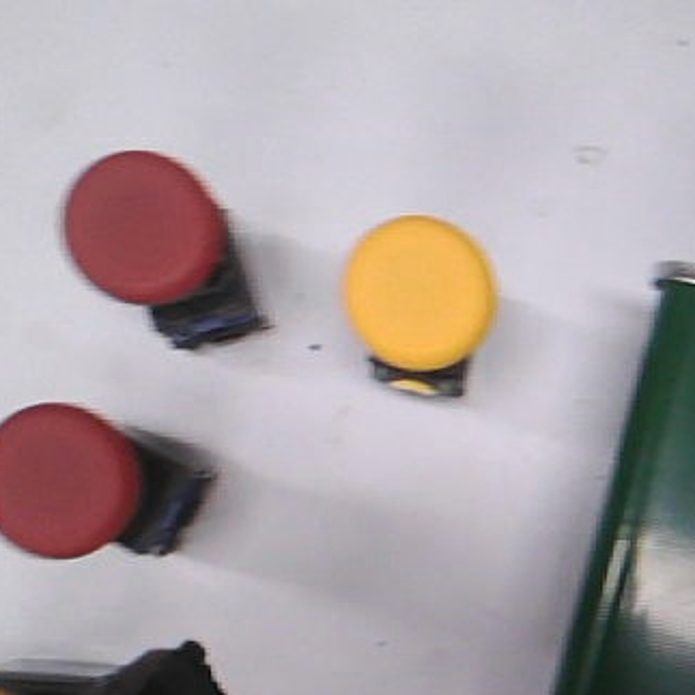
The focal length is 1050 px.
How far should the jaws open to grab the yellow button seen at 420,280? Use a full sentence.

To grasp the yellow button seen at 420,280, the gripper must open about 3.6cm.

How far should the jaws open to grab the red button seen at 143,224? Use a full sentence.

To grasp the red button seen at 143,224, the gripper must open about 3.8cm.

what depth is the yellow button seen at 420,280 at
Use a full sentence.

Seen from the camera, the yellow button seen at 420,280 lies at a depth of 26.0cm.

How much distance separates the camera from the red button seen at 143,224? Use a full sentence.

The z-distance from the camera to the red button seen at 143,224 is 25.9cm.

